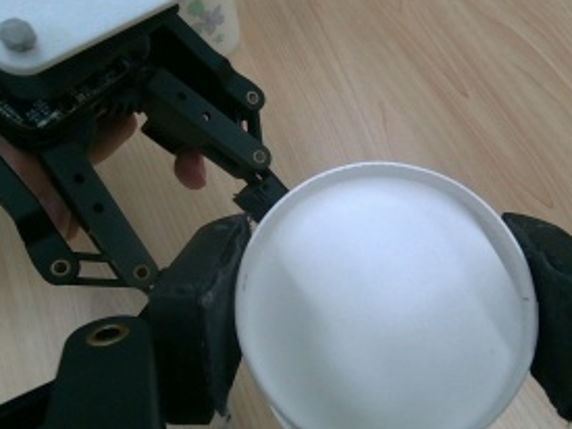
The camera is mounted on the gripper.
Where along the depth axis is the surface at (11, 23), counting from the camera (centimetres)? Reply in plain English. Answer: The range from the camera to the surface at (11, 23) is 8.9 cm.
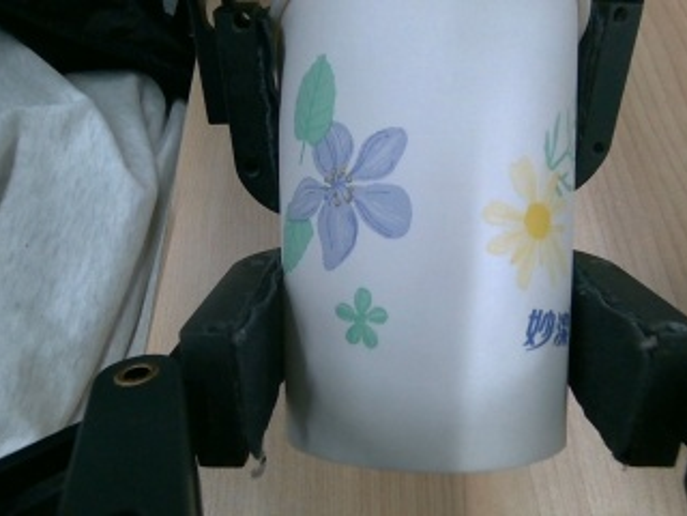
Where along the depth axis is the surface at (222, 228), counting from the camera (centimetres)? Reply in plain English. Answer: The range from the camera to the surface at (222, 228) is 20.5 cm.
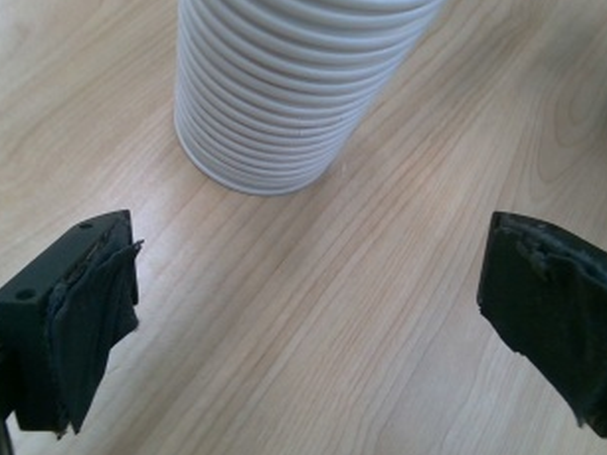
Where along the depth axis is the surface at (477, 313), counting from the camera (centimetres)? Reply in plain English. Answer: The range from the camera to the surface at (477, 313) is 18.4 cm.
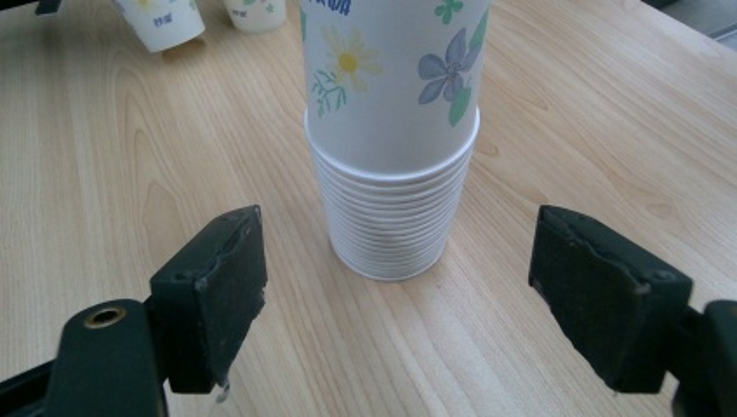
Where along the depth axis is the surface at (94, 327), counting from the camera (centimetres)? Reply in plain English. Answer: The range from the camera to the surface at (94, 327) is 6.1 cm.
